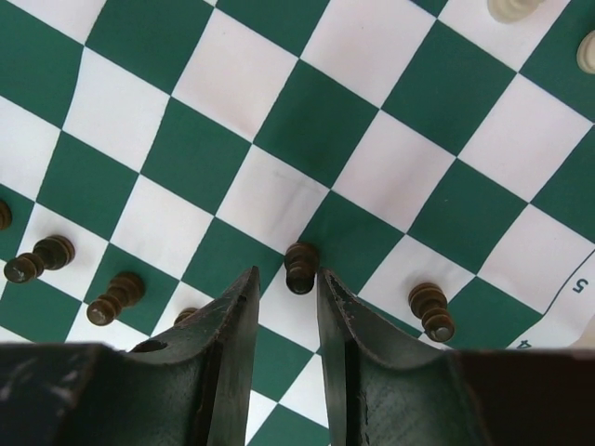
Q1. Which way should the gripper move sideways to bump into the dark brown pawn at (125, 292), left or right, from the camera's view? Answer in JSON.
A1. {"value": "left"}

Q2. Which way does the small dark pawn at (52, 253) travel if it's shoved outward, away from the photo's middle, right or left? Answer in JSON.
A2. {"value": "left"}

